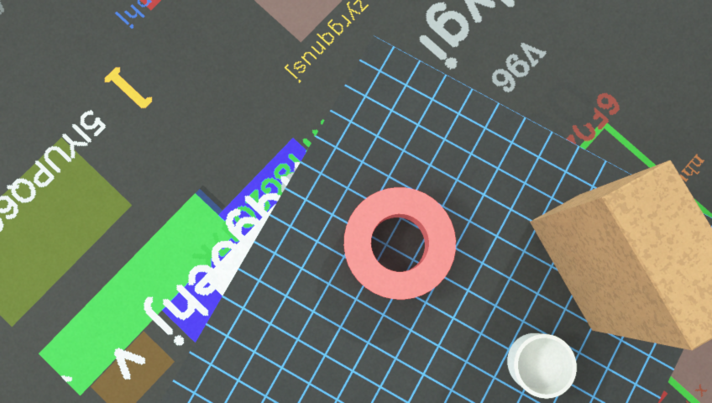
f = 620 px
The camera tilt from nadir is 7 degrees.
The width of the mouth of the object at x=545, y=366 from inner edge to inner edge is 3.0 cm.
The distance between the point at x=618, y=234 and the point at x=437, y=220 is 10.4 cm.
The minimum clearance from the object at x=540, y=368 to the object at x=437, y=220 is 5.5 cm.
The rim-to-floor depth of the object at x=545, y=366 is 1.4 cm.
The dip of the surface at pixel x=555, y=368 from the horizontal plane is 0 degrees.
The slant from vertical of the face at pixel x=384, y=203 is 90 degrees.
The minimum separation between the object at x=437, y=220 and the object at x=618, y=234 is 4.8 cm.
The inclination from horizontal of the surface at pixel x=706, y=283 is 0 degrees.
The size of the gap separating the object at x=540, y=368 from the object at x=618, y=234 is 2.0 cm.
